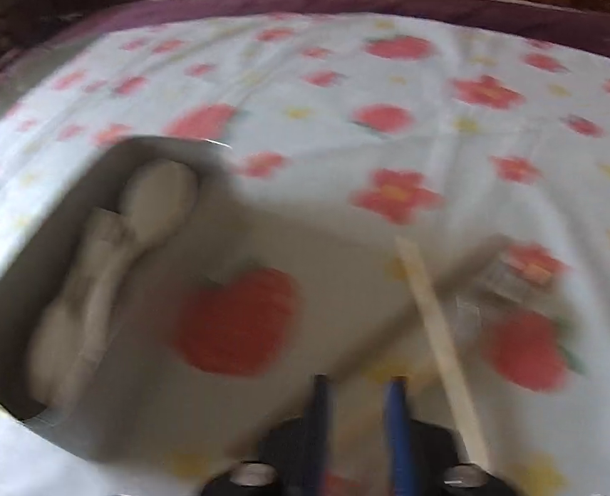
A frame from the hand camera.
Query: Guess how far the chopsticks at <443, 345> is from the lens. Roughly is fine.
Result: 22 cm
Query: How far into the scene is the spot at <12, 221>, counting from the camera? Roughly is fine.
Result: 37 cm
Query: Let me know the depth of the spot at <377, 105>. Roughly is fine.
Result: 39 cm
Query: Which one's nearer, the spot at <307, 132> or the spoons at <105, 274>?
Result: the spoons at <105, 274>
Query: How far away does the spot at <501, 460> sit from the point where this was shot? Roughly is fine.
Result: 17 cm
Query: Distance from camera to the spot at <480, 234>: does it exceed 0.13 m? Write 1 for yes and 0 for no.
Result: 1
